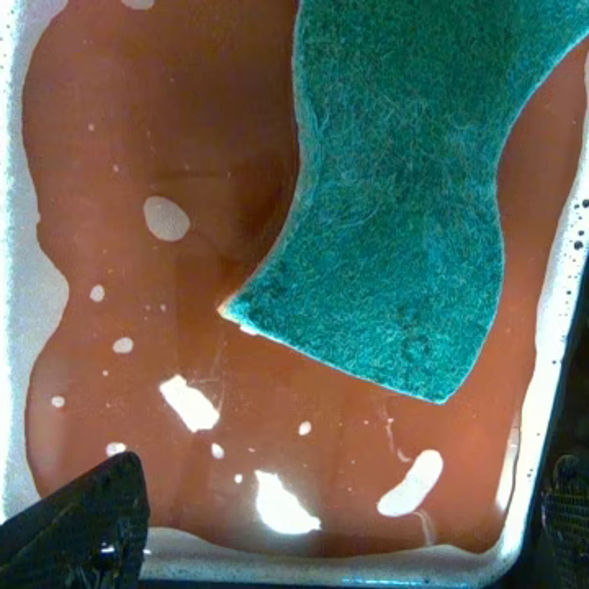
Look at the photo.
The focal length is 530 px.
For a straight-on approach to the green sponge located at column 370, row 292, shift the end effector 0.7 centimetres to the right and 1.4 centimetres up.
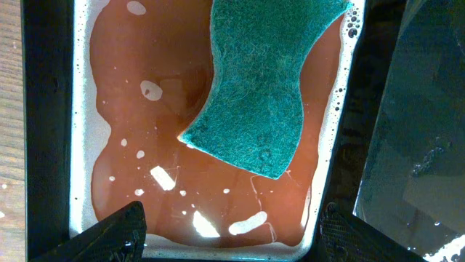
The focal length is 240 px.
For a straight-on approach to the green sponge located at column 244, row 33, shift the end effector 0.6 centimetres to the right and 6.4 centimetres up.
